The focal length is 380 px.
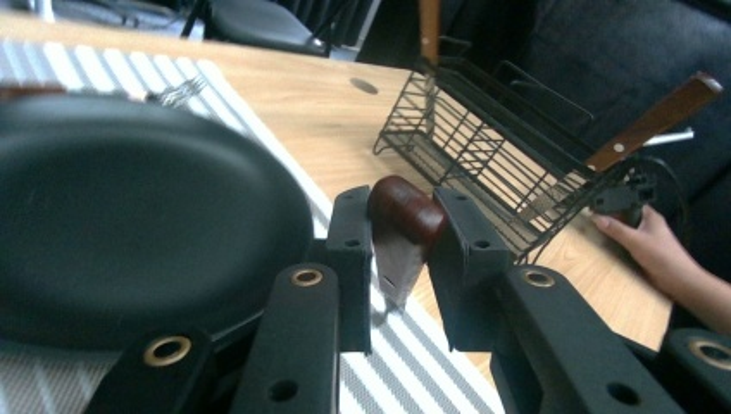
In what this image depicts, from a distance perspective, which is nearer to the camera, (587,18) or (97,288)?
(97,288)

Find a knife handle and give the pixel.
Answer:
[406,209]

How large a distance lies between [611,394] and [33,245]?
0.828 ft

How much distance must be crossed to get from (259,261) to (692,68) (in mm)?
1451

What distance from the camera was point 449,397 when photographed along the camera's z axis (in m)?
0.237

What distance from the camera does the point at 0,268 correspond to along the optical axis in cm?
18.0

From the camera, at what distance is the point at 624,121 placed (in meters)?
1.235

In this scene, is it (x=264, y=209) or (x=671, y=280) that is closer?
(x=264, y=209)

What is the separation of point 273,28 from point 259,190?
3.446 ft

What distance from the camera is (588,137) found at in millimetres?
1310

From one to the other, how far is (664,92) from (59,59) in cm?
149.0

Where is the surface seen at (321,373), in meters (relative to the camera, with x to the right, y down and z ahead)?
(-0.006, 0.022, 0.049)

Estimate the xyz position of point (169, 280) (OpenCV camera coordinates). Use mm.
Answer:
(-112, 42, 213)

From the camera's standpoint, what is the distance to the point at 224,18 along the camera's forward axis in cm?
105.2

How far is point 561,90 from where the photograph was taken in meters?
1.361

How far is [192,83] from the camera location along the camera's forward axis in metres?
0.389

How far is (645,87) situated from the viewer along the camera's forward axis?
3.925ft

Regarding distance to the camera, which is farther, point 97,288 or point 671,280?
point 671,280
